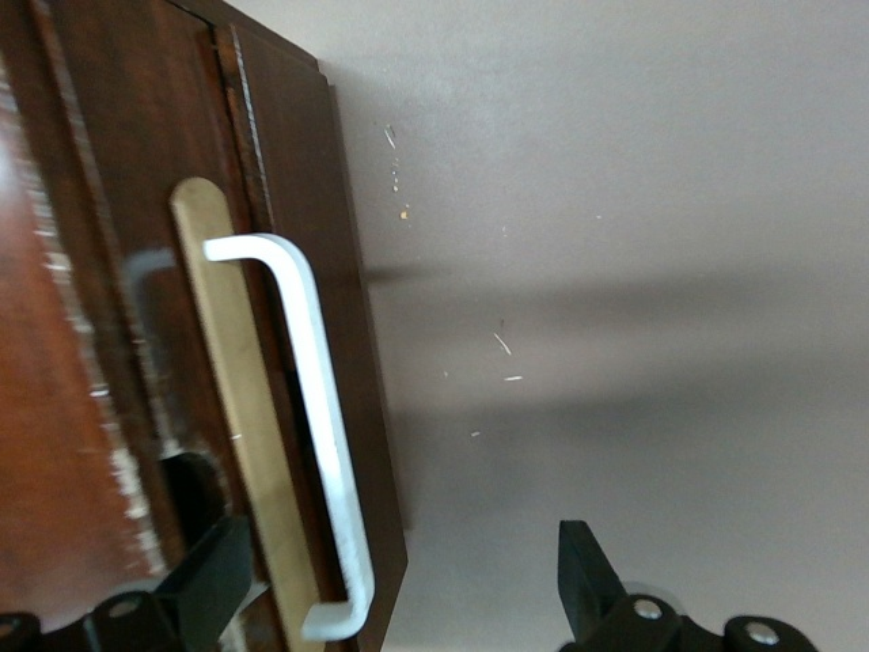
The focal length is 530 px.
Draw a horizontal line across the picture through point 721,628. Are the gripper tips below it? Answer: no
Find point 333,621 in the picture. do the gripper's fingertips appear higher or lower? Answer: higher
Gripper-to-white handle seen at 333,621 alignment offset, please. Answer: left 3.2 cm and down 5.7 cm
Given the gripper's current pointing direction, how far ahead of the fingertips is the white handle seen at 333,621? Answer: around 3.9 cm
